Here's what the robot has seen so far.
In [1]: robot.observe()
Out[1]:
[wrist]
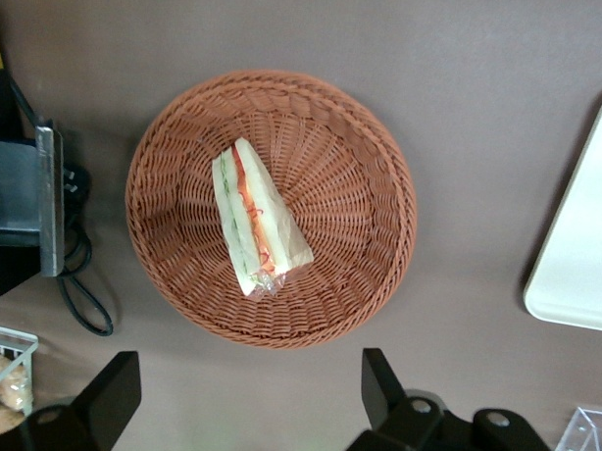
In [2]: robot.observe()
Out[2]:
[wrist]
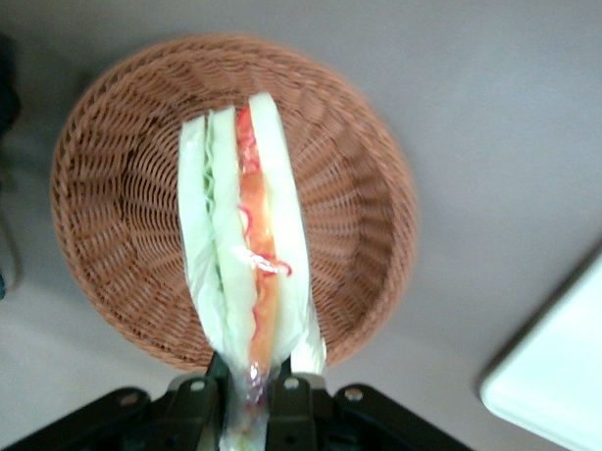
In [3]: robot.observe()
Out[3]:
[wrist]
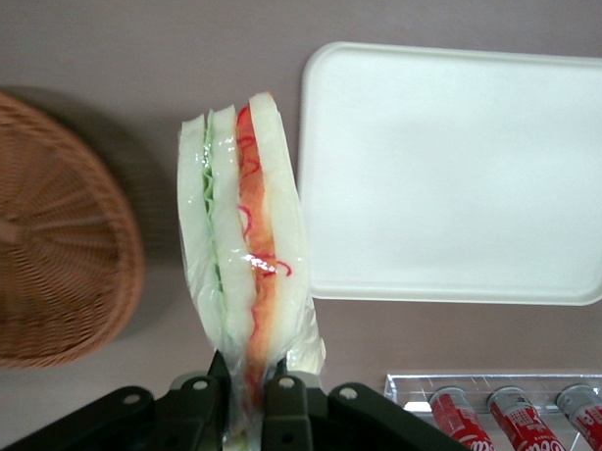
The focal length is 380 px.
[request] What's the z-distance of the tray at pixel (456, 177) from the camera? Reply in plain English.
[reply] The depth of the tray at pixel (456, 177) is 39.5 cm.
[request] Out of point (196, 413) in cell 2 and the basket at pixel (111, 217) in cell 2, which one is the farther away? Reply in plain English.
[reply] For point (196, 413) in cell 2 versus the basket at pixel (111, 217) in cell 2, the deeper object is the basket at pixel (111, 217) in cell 2.
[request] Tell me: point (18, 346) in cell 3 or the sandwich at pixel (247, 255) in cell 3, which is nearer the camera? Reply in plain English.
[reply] Of the two, point (18, 346) in cell 3 and the sandwich at pixel (247, 255) in cell 3, the one nearest the camera is the sandwich at pixel (247, 255) in cell 3.
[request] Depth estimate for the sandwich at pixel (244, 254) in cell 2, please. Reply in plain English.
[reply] The sandwich at pixel (244, 254) in cell 2 lies at roughly 14.5 cm from the camera.
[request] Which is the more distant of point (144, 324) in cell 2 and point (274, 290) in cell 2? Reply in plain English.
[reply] From the camera's viewpoint, the farther of point (144, 324) in cell 2 and point (274, 290) in cell 2 is point (144, 324) in cell 2.
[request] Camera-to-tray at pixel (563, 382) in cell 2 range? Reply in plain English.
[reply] Seen from the camera, the tray at pixel (563, 382) in cell 2 lies at a depth of 38.4 cm.
